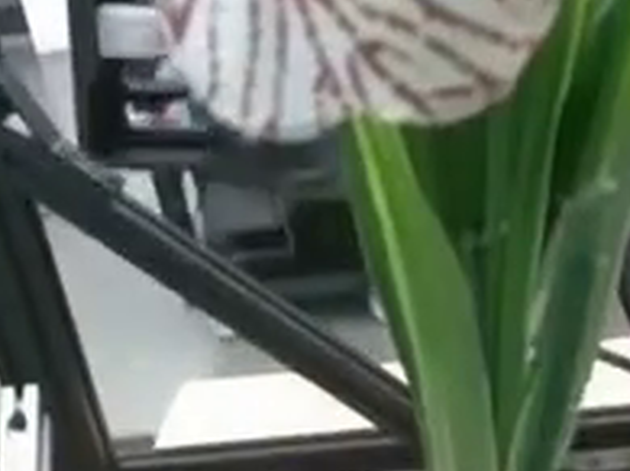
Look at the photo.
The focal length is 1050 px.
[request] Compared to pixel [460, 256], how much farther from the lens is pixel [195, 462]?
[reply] about 20.2 in
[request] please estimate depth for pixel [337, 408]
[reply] about 24.9 in
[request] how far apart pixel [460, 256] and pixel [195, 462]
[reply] about 21.0 in
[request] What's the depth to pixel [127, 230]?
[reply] about 19.2 in
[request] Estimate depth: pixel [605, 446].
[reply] about 20.8 in
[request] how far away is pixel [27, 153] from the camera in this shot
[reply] about 18.9 in
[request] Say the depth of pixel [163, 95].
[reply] about 8.9 in
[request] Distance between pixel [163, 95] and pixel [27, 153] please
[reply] about 10.7 in
